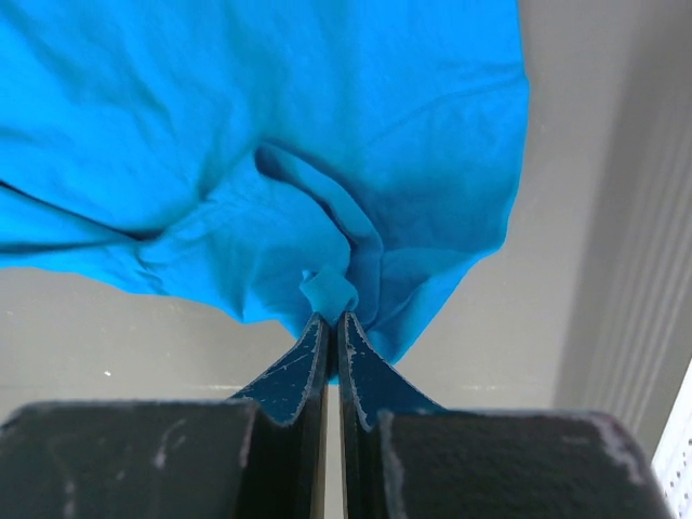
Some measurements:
Check whether the spot at pixel (661,329) lies at a greater depth than the spot at pixel (375,393).
Yes.
ok so the spot at pixel (182,327) and the spot at pixel (477,214), which one is further away from the camera in this shot
The spot at pixel (182,327).
Tell me the distance from the viewpoint to the spot at pixel (176,84). [mm]
170 millimeters.
i need the depth for the spot at pixel (48,21)
[mm]
161 millimeters.
Based on this photo, what's the distance between the spot at pixel (48,21) and the spot at pixel (661,329) (mm)?
312 millimeters.
What is the direct line distance between the spot at pixel (176,84) and the spot at pixel (477,214) (mm)?
139 millimeters.
At what distance from the camera does the spot at pixel (71,105) appear (mm)?
173 millimeters.
